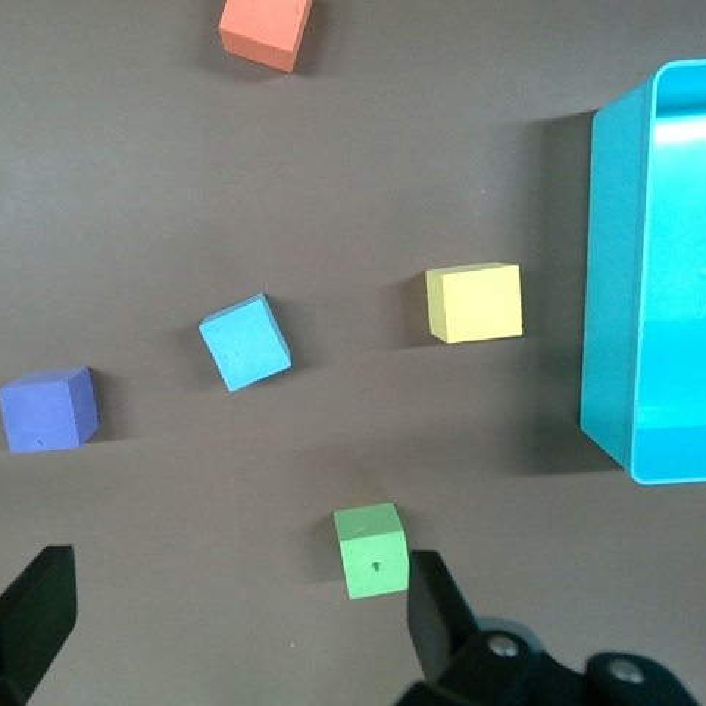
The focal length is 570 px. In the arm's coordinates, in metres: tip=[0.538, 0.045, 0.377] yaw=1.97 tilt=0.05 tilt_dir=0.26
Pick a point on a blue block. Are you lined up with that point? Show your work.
Blue block: pixel (243, 337)
Spot straight below the gripper: (270, 363)
Error right in the image ≈ -0.023 m
Error up in the image ≈ 0.023 m
Image right, in the arm's axes = (cos(yaw), sin(yaw)) = (cos(1.97), sin(1.97)) = (-0.389, 0.921)
Image up, in the arm's axes = (-sin(yaw), cos(yaw)) = (-0.921, -0.389)
Move = error right * image right + error up * image up = -0.023 * (-0.389, 0.921) + 0.023 * (-0.921, -0.389) = (-0.012, -0.030) m
New position = tip + move = (0.538, 0.045) + (-0.012, -0.030) = (0.526, 0.015) m
Length of the move = sqrt((-0.012)^2 + (-0.030)^2) = 0.032 m
Lined up (within 0.02 m)? 0.032 >= 0.02, so no
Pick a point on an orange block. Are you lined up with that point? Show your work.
Orange block: pixel (262, 30)
Spot straight below the gripper: (270, 363)
Error right in the image ≈ -0.003 m
Error up in the image ≈ 0.261 m
Image right, in the arm's axes = (cos(yaw), sin(yaw)) = (cos(1.97), sin(1.97)) = (-0.389, 0.921)
Image up, in the arm's axes = (-sin(yaw), cos(yaw)) = (-0.921, -0.389)
Move = error right * image right + error up * image up = -0.003 * (-0.389, 0.921) + 0.261 * (-0.921, -0.389) = (-0.239, -0.104) m
New position = tip + move = (0.538, 0.045) + (-0.239, -0.104) = (0.299, -0.059) m
Length of the move = sqrt((-0.239)^2 + (-0.104)^2) = 0.261 m
Lined up (within 0.02 m)? 0.261 >= 0.02, so no
